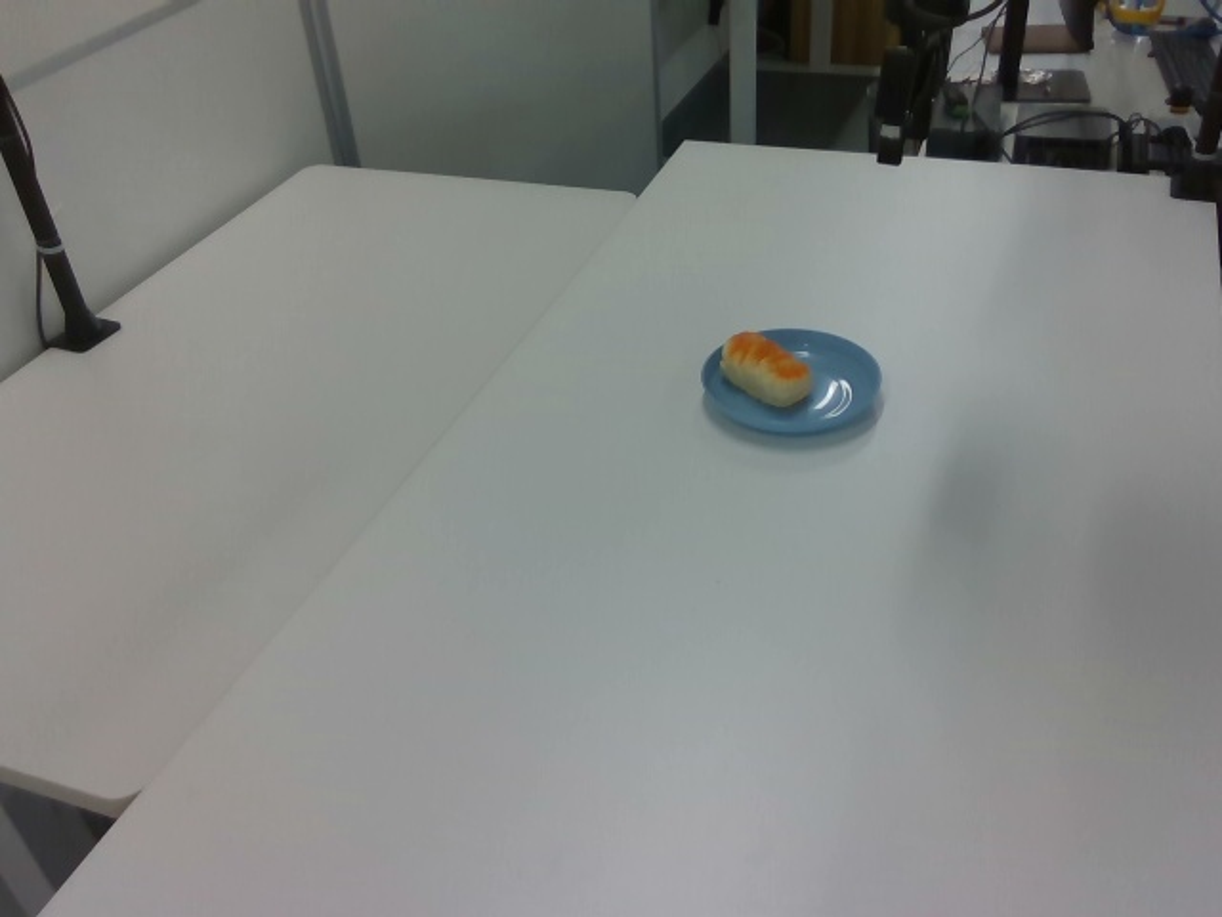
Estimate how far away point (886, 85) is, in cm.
98.9
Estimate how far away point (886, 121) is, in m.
1.013
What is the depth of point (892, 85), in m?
0.987
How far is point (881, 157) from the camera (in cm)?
103.7
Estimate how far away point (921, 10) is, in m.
0.982
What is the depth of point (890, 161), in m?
1.041
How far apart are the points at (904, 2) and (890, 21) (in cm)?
2.1
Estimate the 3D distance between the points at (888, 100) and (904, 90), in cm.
3.3
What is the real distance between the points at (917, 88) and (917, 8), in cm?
6.6
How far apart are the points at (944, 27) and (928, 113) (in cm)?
11.7
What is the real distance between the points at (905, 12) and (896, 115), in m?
0.086
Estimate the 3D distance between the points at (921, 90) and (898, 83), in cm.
3.6
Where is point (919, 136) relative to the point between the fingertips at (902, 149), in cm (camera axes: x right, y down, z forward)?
2.4, -2.1, 3.1
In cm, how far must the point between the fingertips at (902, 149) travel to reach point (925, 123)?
4.7
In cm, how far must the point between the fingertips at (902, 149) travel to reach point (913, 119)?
4.7
